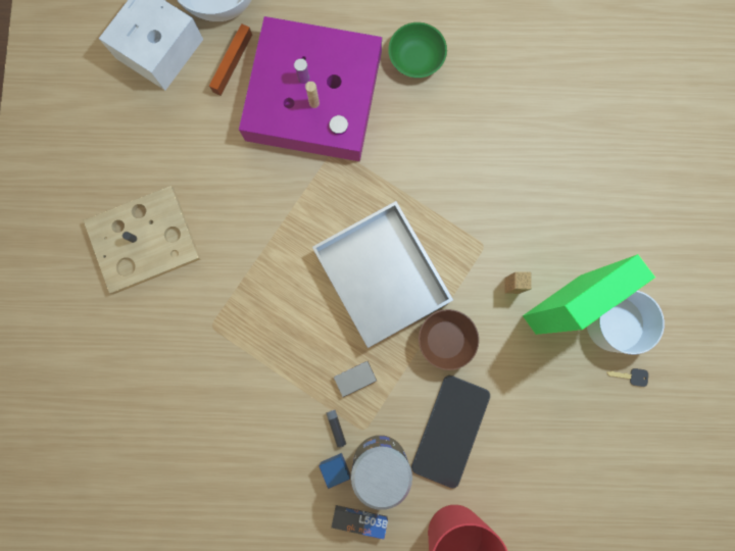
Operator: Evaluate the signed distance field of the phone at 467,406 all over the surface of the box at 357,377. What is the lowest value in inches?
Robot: 3.4
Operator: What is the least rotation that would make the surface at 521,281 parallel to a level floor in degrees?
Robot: 2
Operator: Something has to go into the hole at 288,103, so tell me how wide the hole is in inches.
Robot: 0.6
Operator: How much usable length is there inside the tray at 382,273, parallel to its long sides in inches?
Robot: 6.0
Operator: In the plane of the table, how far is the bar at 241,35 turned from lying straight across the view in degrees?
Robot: 65
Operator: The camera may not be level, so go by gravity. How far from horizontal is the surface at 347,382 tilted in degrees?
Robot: 0
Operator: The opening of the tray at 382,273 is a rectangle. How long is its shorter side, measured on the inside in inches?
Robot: 5.0
